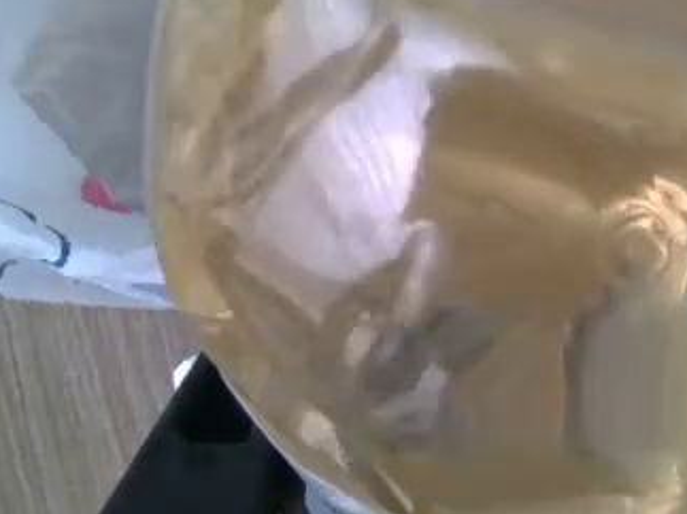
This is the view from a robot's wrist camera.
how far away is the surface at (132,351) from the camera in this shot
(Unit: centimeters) Close to 28.2 centimeters.
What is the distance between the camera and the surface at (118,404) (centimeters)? I'd estimate 27.2 centimeters.
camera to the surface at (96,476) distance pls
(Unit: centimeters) I'd estimate 25.9 centimeters.
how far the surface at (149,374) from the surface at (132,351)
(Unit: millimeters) Close to 12 millimeters.
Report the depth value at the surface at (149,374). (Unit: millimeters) 278 millimeters.
